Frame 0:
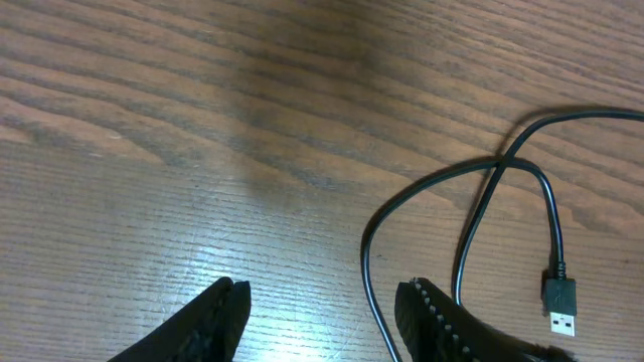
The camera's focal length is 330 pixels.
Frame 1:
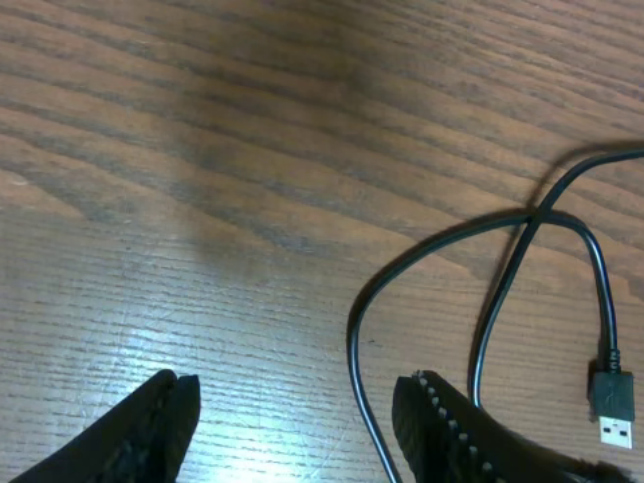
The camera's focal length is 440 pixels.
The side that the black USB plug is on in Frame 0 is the right.
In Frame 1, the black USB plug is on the right.
